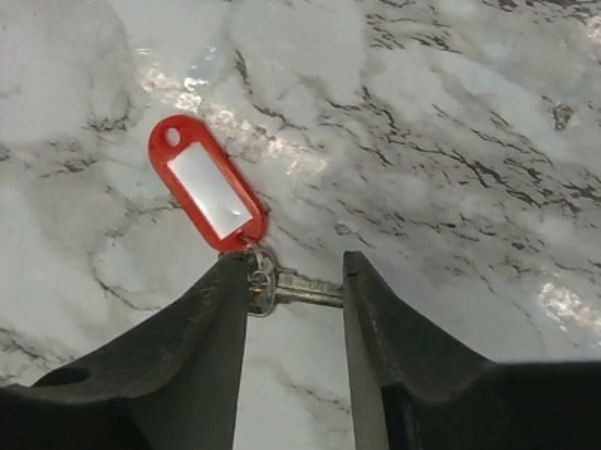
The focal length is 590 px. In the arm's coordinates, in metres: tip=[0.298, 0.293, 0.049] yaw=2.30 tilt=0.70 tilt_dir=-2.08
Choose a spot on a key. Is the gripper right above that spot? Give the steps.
Key: at (310, 294)
Going straight down, the gripper lands at: (326, 228)
Error right in the image ≈ -0.006 m
Error up in the image ≈ -0.022 m
Image right, in the arm's axes = (cos(yaw), sin(yaw)) = (cos(2.30), sin(2.30)) = (-0.666, 0.746)
Image up, in the arm's axes = (-sin(yaw), cos(yaw)) = (-0.746, -0.666)
Move = error right * image right + error up * image up = -0.006 * (-0.666, 0.746) + (-0.022) * (-0.746, -0.666) = (0.020, 0.010) m
New position = tip + move = (0.298, 0.293) + (0.020, 0.010) = (0.318, 0.303) m
Length of the move = sqrt(0.020^2 + 0.010^2) = 0.022 m
Lined up (within 0.02 m)? 0.022 >= 0.02, so no
